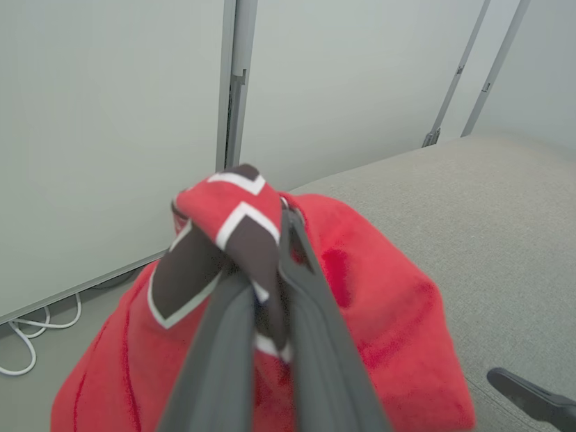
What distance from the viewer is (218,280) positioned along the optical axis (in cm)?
8.1

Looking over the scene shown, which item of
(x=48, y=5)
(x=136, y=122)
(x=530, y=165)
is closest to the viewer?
(x=48, y=5)

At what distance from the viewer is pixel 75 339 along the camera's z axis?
0.698m

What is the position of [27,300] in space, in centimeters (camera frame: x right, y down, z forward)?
(-51.5, 16.7, 64.9)

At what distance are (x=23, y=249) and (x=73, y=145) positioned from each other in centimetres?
21.6

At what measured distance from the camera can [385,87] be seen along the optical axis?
1093 millimetres

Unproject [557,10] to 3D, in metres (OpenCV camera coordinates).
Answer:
(0.922, -0.700, 1.098)

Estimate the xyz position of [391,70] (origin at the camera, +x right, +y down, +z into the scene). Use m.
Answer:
(0.332, -0.466, 1.066)

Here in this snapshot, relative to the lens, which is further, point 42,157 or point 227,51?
point 227,51

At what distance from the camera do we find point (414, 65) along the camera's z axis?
1.133 meters

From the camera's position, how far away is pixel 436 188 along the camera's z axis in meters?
0.674

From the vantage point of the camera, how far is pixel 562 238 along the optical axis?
1.959ft

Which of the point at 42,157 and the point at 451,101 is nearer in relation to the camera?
the point at 42,157

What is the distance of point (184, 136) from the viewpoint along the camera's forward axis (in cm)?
70.5

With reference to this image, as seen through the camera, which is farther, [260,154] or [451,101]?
[451,101]

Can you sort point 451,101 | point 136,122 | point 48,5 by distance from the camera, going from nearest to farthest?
point 48,5 → point 136,122 → point 451,101

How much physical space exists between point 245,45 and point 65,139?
393mm

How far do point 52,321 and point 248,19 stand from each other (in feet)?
2.506

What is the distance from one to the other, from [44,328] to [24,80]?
0.515 m

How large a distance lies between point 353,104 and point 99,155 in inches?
29.02

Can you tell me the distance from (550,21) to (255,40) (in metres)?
1.113

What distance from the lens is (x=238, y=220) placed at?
0.261ft

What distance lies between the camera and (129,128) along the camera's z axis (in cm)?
61.2
